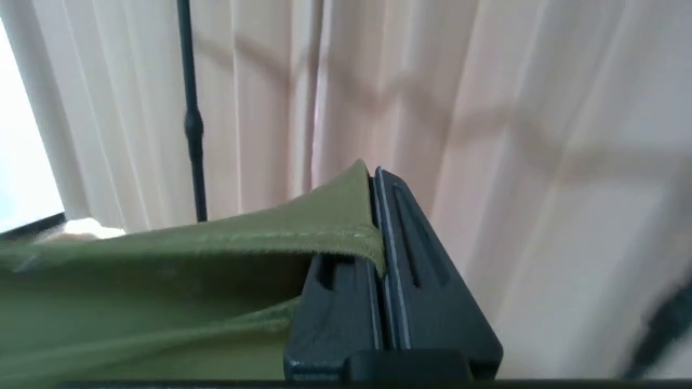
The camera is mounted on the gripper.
- How far back from the lens is the spot at 606,289 in millimetres?
- It's 631mm away.
- camera to the spot at 119,35 distance pls
[millimetres]
- 939mm from the camera.
- What's the distance from my viewpoint to the spot at 284,105 in millimetres?
- The spot at 284,105 sits about 798mm away.
- For the log: distance between the spot at 119,35 and the spot at 284,105 in millimetres?
- That's roughly 550mm.
- How far apart are the spot at 606,289 and the spot at 157,136 in real space, point to point in millimetres?
- It comes to 1148mm.
- Depth comparison between the spot at 157,136 and the spot at 438,37: which is farther?
- The spot at 157,136 is farther.
- distance the spot at 438,37 and the spot at 110,76
[millimetres]
- I get 957mm.
